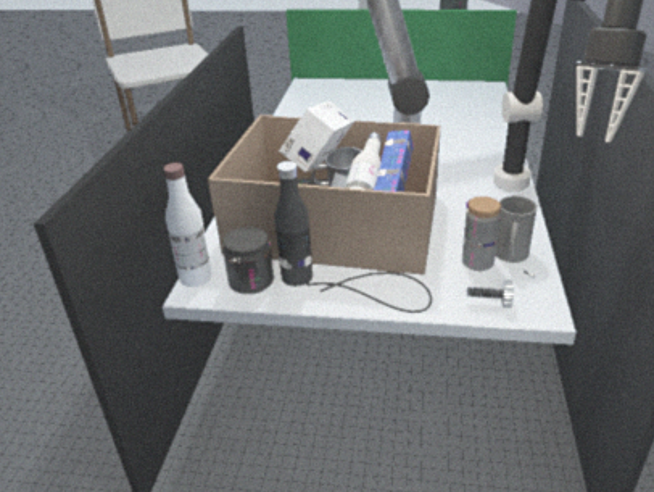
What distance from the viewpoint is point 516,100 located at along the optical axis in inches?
48.47

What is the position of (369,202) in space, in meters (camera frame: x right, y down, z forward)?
(0.075, -0.076, 1.042)

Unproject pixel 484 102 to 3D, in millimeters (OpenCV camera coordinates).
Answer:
(476, -434, 1779)

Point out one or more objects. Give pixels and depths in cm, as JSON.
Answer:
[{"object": "box", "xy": [316, 134], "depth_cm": 114.8}, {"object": "jar", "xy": [248, 260], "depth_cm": 103.5}, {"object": "bottle", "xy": [186, 231], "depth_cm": 104.1}]

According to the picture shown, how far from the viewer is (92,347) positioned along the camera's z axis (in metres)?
1.161

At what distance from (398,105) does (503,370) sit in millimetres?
829

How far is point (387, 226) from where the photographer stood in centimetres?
106.2

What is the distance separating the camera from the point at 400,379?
170.7 cm

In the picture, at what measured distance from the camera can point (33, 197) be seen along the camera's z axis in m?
2.675

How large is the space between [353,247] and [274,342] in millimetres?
832

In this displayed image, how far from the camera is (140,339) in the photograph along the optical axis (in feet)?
4.464

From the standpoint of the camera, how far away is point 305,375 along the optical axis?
5.713 feet

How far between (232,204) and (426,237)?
14.16 inches

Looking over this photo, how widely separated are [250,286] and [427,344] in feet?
2.948

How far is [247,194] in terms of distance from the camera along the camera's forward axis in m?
1.091
